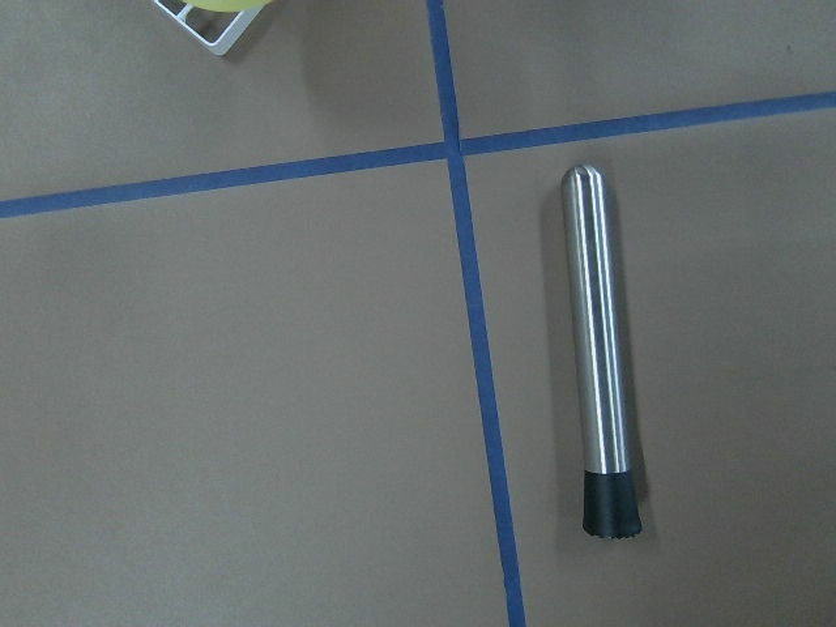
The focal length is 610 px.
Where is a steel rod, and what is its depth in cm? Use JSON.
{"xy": [601, 354], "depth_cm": 34.6}
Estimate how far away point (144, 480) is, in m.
0.36
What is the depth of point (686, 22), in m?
0.36
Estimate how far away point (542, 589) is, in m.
0.36
